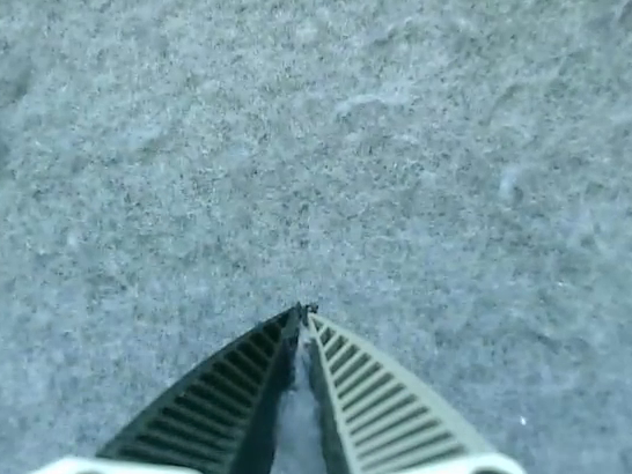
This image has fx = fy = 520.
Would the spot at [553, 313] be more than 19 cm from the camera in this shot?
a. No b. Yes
a.
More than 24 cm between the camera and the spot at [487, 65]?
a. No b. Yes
a.
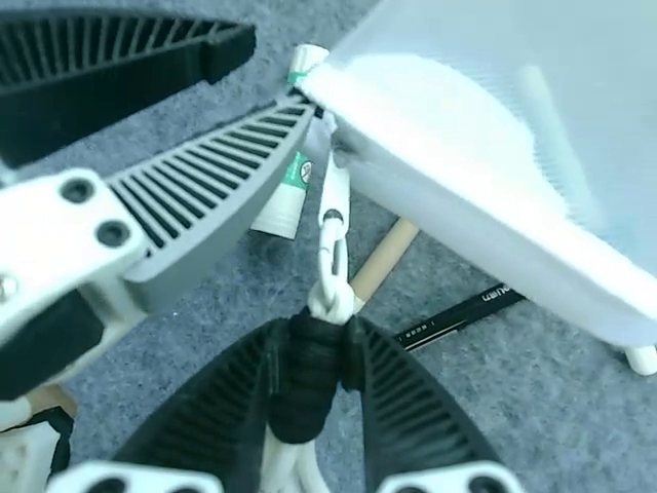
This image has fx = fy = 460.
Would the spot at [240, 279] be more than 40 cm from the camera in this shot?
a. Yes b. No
b.
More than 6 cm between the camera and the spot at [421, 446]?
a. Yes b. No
a.
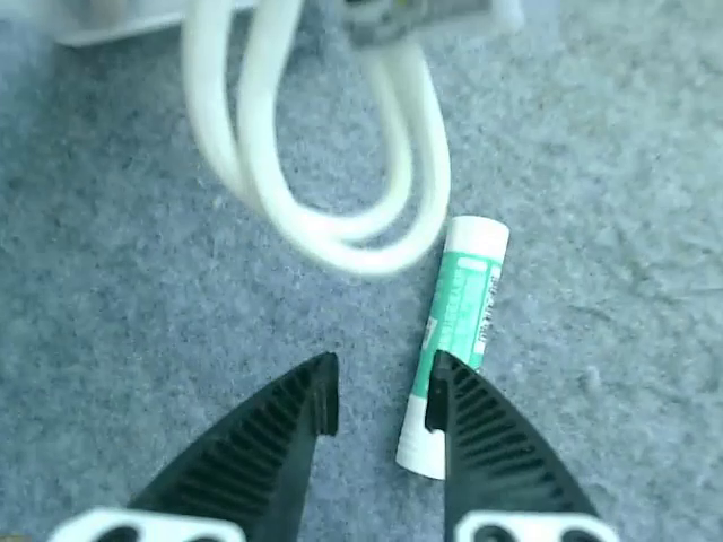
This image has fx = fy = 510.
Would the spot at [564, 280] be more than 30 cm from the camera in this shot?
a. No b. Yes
a.
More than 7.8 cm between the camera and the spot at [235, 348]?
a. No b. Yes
b.
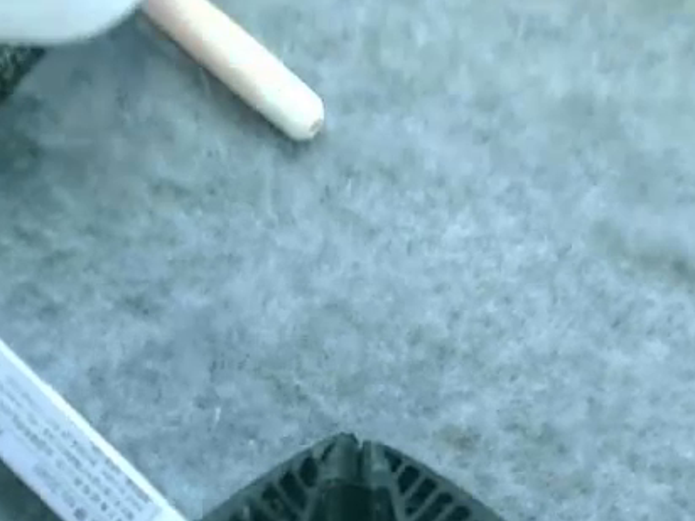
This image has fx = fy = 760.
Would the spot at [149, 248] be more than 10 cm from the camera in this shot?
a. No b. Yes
b.
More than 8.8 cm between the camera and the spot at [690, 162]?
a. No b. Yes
b.
